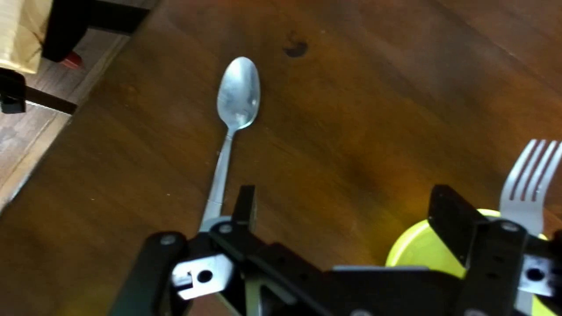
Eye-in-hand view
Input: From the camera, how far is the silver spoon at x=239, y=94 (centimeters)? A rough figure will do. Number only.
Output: 25
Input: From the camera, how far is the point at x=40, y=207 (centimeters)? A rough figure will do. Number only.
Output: 27
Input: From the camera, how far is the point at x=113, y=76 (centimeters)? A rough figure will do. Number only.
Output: 27
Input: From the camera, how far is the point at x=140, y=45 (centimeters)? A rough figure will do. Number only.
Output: 27
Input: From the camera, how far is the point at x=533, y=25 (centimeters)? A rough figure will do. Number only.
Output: 25
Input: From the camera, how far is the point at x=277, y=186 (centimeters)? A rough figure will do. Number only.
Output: 26
